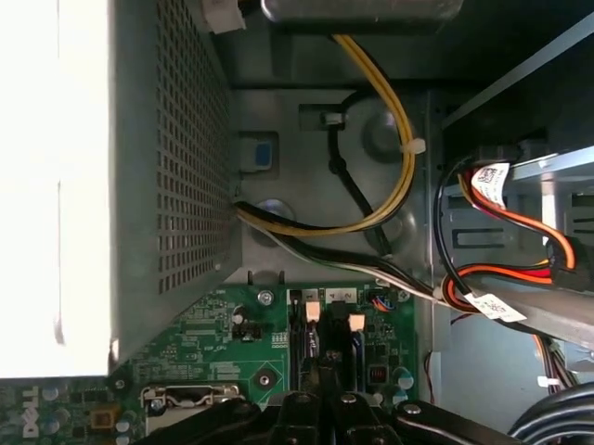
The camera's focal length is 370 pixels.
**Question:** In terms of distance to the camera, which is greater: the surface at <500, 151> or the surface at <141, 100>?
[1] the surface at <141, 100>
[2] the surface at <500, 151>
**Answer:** 2

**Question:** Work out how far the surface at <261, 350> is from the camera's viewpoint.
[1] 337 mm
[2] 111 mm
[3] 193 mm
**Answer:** 3

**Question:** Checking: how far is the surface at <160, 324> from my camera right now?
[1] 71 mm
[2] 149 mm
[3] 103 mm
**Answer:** 1

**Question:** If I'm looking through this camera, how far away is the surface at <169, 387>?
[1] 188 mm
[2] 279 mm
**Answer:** 1

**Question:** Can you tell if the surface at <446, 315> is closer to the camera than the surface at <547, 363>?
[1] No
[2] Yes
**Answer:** 1

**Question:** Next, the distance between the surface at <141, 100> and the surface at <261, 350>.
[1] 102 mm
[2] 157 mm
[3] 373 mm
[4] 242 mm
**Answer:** 2

